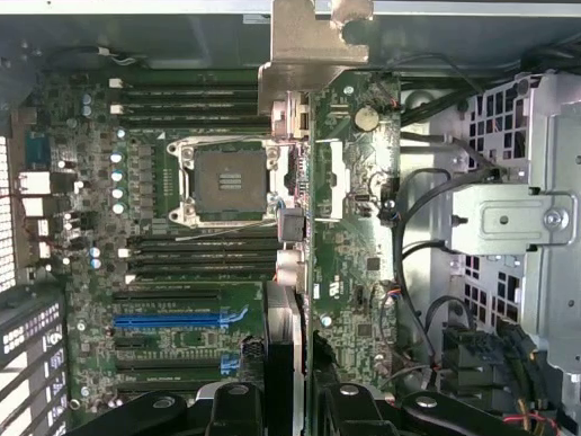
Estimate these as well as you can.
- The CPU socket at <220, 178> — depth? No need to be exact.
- ~36 centimetres
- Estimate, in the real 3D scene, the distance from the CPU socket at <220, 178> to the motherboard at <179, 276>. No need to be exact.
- ~9 centimetres
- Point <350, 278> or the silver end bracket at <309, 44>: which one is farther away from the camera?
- point <350, 278>
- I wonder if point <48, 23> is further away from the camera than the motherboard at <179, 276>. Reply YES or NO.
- NO
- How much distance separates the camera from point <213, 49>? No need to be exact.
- ~31 centimetres
